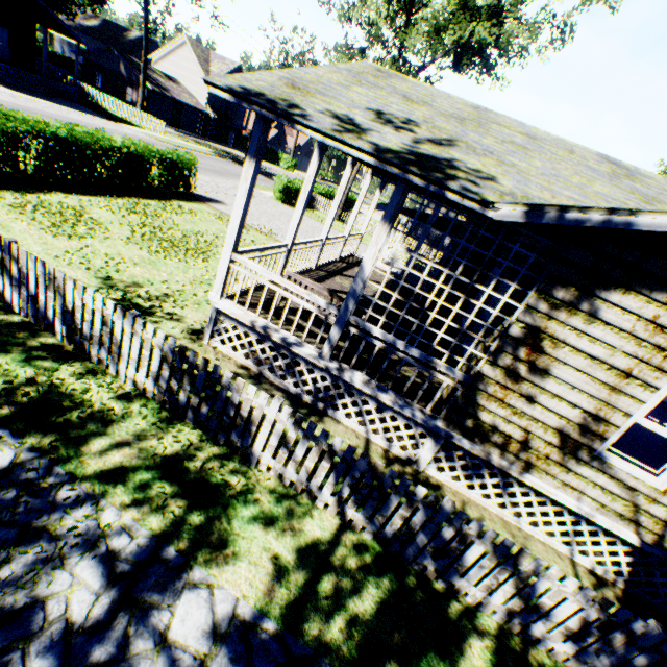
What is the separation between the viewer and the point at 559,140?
7910 millimetres

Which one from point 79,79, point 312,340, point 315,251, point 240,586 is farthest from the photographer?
point 79,79

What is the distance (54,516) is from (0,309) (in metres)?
4.22

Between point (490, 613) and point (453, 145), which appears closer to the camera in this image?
point (490, 613)

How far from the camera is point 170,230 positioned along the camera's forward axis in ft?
39.3

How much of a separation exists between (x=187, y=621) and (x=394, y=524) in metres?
2.53

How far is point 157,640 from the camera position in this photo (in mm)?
3031

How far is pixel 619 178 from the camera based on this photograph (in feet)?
21.9

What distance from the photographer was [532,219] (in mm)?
4074

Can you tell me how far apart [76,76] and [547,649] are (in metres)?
43.9

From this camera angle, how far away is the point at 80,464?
4.07m

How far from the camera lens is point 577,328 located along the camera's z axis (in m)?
4.73

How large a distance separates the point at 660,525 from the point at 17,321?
1088cm

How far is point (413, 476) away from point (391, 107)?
684 centimetres

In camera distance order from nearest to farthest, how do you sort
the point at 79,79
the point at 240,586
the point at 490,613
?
the point at 240,586
the point at 490,613
the point at 79,79

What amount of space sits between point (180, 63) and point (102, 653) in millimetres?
64274

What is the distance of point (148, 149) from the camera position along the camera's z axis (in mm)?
14133

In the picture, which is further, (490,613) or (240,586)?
(490,613)

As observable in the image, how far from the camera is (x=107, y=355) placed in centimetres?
526

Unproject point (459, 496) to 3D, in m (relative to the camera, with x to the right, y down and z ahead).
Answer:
(2.31, 3.00, 6.13)

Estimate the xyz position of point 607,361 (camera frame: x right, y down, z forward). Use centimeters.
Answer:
(388, 39, 473)

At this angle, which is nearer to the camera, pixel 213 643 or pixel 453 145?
pixel 213 643

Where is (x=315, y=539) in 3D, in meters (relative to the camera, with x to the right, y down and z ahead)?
(-0.24, 2.71, 4.40)
